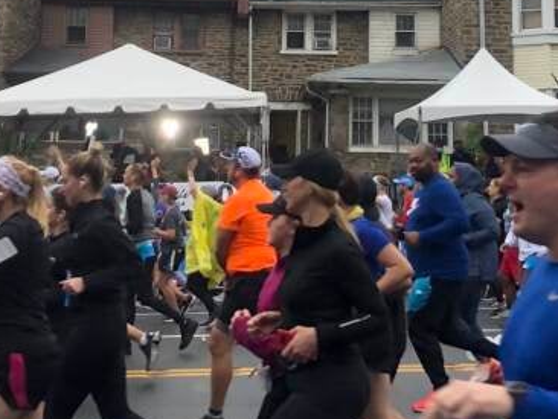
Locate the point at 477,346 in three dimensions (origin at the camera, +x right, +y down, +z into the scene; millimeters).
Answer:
(1477, 1019, 6901)

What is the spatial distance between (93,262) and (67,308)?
0.30 metres

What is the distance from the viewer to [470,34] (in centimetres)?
2713

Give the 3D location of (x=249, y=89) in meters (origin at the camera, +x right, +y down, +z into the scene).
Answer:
(-0.92, -3.74, 28.98)

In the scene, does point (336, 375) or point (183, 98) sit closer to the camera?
point (336, 375)

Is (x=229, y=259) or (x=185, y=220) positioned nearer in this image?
(x=229, y=259)

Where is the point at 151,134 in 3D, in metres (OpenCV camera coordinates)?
(-3.62, -2.16, 27.15)

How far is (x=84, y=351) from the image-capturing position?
496 centimetres

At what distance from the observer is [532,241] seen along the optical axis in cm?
222

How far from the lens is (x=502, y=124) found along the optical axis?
83.3 feet

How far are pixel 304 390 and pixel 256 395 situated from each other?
15.0 feet

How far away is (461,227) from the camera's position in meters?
6.58

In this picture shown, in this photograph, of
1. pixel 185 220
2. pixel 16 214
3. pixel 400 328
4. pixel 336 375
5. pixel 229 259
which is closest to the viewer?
pixel 336 375

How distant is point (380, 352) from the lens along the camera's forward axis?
4301 mm

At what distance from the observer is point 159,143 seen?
2691 centimetres

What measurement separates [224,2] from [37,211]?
2554 cm

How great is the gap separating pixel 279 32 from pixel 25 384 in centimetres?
2600

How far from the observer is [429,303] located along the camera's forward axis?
6.72 m

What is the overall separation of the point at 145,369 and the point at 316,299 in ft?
19.7

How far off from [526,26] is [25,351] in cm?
2546

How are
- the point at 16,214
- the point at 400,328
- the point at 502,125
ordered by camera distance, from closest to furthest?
1. the point at 16,214
2. the point at 400,328
3. the point at 502,125

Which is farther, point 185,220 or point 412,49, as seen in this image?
point 412,49

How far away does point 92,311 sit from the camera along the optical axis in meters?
5.02
